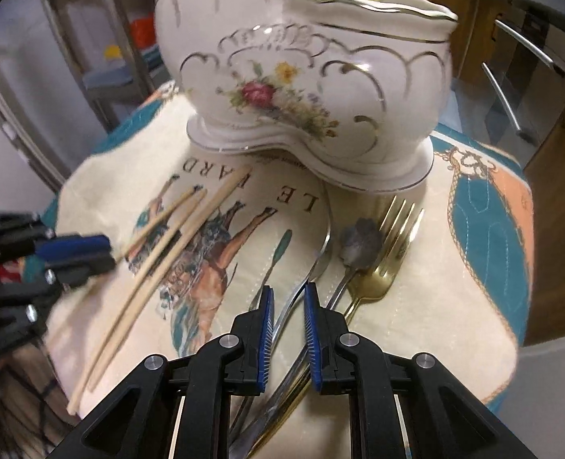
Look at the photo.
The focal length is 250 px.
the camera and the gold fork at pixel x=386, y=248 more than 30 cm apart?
no
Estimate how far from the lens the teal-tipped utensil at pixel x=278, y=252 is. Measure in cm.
Depth: 14.2 cm.
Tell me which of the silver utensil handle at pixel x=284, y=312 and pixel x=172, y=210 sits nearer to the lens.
Should be the silver utensil handle at pixel x=284, y=312.
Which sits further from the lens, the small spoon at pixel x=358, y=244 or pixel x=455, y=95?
My answer is pixel x=455, y=95.
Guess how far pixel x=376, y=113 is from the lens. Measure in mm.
Depth: 90 mm.
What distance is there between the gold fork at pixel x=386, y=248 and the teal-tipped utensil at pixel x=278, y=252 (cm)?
~6.4 cm
